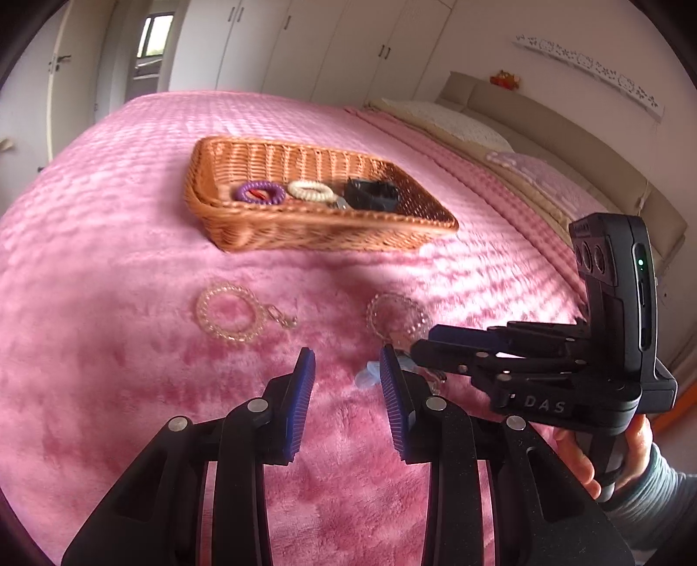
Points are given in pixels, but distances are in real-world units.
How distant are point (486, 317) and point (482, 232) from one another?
0.284 meters

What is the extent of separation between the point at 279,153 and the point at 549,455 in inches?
14.84

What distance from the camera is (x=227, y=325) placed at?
0.558ft

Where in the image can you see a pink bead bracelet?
(228, 311)

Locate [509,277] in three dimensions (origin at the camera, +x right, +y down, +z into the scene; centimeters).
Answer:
(26.8, -1.8, 38.9)

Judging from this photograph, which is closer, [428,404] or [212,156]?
[428,404]

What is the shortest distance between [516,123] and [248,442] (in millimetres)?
1851

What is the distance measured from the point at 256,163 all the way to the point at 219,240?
0.154 m

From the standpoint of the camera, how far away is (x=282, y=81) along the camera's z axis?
1.531m

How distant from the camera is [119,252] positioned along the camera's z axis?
171 mm

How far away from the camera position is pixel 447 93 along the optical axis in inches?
58.66

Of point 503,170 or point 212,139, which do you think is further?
point 503,170

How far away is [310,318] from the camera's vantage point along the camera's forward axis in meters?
0.202

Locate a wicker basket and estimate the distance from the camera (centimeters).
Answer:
[305,234], 23.1 centimeters

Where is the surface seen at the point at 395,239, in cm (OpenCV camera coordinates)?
(5.2, -5.3, 28.6)

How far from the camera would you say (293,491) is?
0.110 meters

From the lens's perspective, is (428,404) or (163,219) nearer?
(428,404)

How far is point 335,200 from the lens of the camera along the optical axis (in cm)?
29.4

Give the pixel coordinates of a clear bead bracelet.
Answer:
(397,314)

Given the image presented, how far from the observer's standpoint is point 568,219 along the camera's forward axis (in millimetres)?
668
